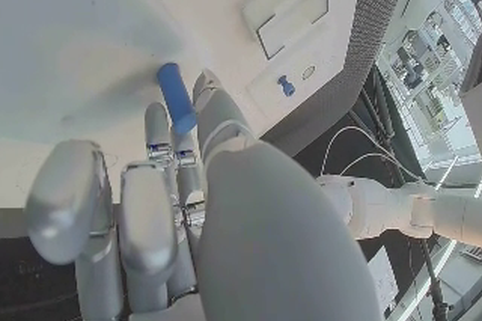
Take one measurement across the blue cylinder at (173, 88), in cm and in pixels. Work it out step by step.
Real size ~ 4.7 cm
Edge pixels: (166, 64), (188, 131)
Size in the image = sqrt((188 - 166)**2 + (131 - 64)**2) = 71 px
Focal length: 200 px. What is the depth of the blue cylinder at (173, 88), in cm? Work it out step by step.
Distance = focal length * real size / size in the image = 200 * 4.7 / 71 = 13.2 cm
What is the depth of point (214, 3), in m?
0.121
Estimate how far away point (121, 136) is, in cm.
17.4
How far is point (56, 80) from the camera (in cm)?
9.7
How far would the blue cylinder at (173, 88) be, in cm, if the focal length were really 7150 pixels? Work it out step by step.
Distance = focal length * real size / size in the image = 7150 * 4.7 / 71 = 473.3 cm
